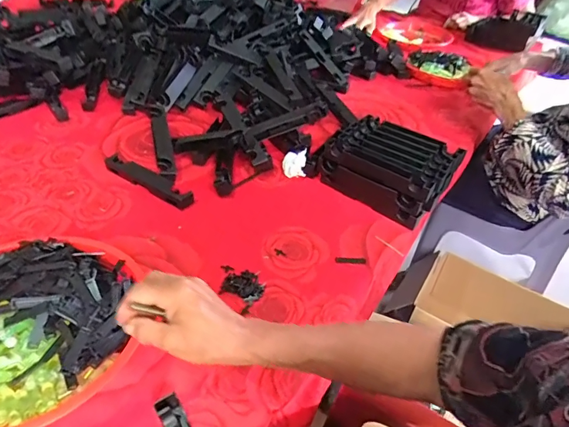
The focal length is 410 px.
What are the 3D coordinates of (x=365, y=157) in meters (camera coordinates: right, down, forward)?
(0.142, -0.098, 0.714)

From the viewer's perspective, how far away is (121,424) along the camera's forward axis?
0.413m

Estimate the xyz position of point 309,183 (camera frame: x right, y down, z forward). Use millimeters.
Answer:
(48, -57, 793)

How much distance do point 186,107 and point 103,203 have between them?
38.7cm

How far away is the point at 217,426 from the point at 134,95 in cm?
79.9

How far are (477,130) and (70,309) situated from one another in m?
1.026

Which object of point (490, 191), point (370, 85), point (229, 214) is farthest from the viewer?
point (370, 85)

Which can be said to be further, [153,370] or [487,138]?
[487,138]

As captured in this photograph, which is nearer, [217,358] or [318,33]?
[217,358]

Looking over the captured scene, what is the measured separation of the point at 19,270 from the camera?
43.1cm

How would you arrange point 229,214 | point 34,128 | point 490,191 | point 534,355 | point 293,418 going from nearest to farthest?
point 534,355
point 293,418
point 229,214
point 34,128
point 490,191

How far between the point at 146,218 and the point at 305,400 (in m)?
0.374

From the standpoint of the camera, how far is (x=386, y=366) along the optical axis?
0.381 metres

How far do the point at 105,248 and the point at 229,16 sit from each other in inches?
32.87

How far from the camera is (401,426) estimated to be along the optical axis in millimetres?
464

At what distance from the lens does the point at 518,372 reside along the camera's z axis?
11.85 inches

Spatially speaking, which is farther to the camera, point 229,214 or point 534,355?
point 229,214

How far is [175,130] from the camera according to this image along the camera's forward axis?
92.9 cm

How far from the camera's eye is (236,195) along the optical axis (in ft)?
2.402

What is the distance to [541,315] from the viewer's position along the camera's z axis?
107.6 cm

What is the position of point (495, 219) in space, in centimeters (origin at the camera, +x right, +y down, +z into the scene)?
(52.1, 1.5, 101.3)

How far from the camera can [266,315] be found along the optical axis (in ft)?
1.765

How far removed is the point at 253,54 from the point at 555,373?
92.7 cm
